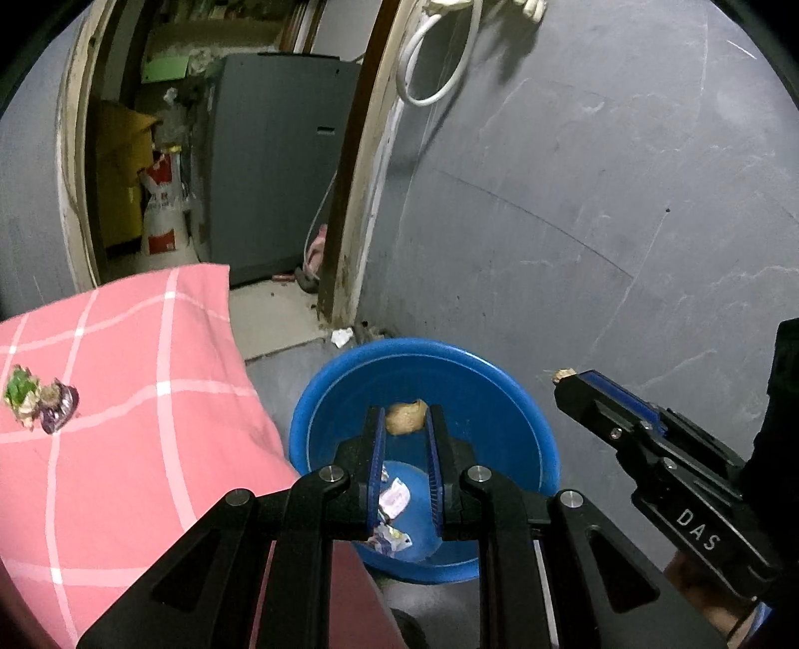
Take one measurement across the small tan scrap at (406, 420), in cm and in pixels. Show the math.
Physical size ≈ 1.3 cm
Edge pixels: (404, 402), (409, 434)
Size in the image = √((409 - 404)² + (434 - 402)²) = 32 px
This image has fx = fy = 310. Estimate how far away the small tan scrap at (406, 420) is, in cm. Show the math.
Distance = focal length × physical size / size in the image = 310 × 1.3 / 32 = 12.6 cm
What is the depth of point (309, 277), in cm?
111.7
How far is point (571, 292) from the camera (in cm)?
52.3
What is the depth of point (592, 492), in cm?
54.4
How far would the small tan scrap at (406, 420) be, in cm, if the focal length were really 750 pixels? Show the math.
Distance = focal length × physical size / size in the image = 750 × 1.3 / 32 = 30.5 cm
